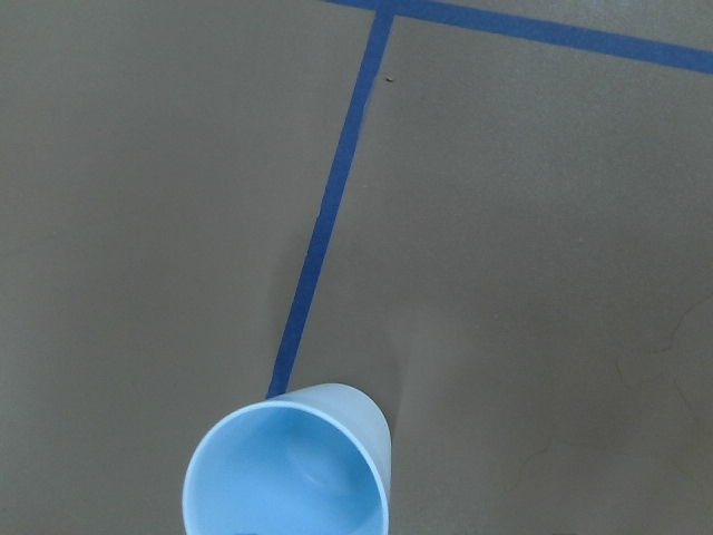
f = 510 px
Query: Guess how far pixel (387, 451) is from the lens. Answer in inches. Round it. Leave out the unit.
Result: 9
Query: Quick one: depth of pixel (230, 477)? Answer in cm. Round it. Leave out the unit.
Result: 21
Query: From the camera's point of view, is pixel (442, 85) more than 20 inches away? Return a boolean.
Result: false
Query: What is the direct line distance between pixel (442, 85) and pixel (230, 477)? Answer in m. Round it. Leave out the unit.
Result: 0.21
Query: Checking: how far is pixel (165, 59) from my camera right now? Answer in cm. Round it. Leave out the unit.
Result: 29
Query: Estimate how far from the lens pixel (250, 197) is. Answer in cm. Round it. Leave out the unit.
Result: 27
